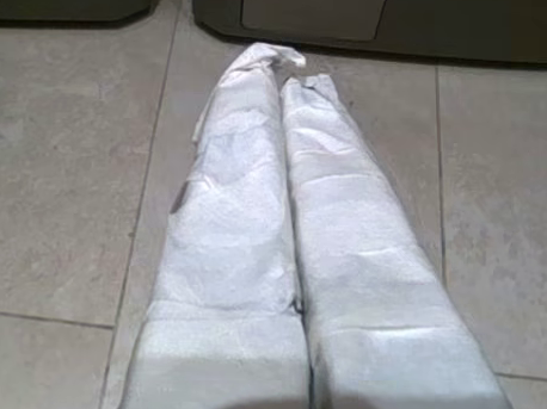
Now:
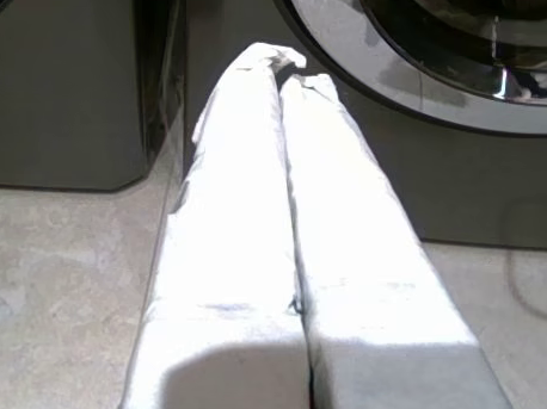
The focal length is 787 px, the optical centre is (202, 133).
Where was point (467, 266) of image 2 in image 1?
[508, 89]
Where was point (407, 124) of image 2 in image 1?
out of view
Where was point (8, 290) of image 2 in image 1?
[6, 124]
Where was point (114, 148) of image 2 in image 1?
out of view
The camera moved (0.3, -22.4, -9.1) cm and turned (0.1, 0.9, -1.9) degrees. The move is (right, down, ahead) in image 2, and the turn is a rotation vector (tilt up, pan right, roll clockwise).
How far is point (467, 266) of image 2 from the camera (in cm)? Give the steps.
In image 1: (508, 89)
Lens distortion: small
Without the rotation = (508, 89) rotated by (-0.1, -0.9, 1.9) degrees = (495, 101)
Shift in y = 101 - 266 = -165 px
Pixels from centre = 101 - 133 = -32 px
Depth = (focal length × move down - pixels from centre × move ahead) / shift = (787 × (-22.4) - (-32) × (-9.1)) / (-165) = (-17628.8 - 291.2) / (-165) = -17920 / (-165) = 108.6 cm
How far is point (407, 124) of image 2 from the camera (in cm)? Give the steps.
In image 1: out of view, so can't triangulate
Depth by eye ≈ 85.2 cm
